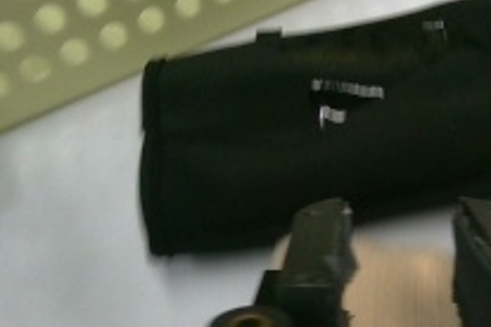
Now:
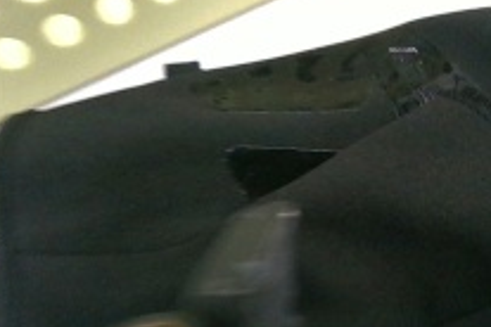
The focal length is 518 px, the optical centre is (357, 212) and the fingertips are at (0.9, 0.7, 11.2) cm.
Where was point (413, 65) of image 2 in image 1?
[439, 32]
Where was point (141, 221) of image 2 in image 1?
[243, 129]
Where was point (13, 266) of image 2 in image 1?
[159, 145]
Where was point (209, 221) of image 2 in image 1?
[290, 131]
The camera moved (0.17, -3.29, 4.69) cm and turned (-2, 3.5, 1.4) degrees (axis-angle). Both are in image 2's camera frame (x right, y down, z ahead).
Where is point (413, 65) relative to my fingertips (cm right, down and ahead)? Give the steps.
Same point in image 1: (439, 32)
Lens distortion: small
With the camera's turn undone = (439, 32) rotated by (2, -3.5, -1.4) degrees = (403, 11)
Parallax in y = 11 - 65 = -54 px
Pixels from centre = 11 - 212 = -201 px
Depth = (focal length · move down - pixels from centre · move ahead) / parallax = (518 · (-3.29) - (-201) · 4.69) / (-54) = (-1704.22 - (-942.69)) / (-54) = -761.53 / (-54) = 14.1 cm
Right of the camera = (x - centre x) · depth / focal length = (413 - 357) · 14.1 / 518 = 1.5 cm
Down from the camera = (y - centre y) · depth / focal length = (65 - 212) · 14.1 / 518 = -4.0 cm
Offset = (right, down, depth) - fingertips = (1.5, -4.0, 14.1) - (0.9, 0.7, 11.2) = (0.6, -4.7, 2.9) cm
Would closing now pinch that exact spot? no
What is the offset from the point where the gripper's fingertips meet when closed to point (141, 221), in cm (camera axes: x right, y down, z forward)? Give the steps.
Same point in image 1: (243, 129)
Lens distortion: small
With the camera's turn undone = (243, 129) rotated by (2, -3.5, -1.4) degrees = (206, 112)
Parallax in y = 112 - 221 = -109 px
Pixels from centre = 112 - 212 = -100 px
Depth = (focal length · move down - pixels from centre · move ahead) / parallax = (518 · (-3.29) - (-100) · 4.69) / (-109) = (-1704.22 - (-469)) / (-109) = -1235.22 / (-109) = 11.3 cm
Right of the camera = (x - centre x) · depth / focal length = (141 - 357) · 11.3 / 518 = -4.7 cm
Down from the camera = (y - centre y) · depth / focal length = (221 - 212) · 11.3 / 518 = 0.2 cm
Offset = (right, down, depth) - fingertips = (-4.7, 0.2, 11.3) - (0.9, 0.7, 11.2) = (-5.6, -0.5, 0.1) cm
Would closing now pinch that exact spot? no
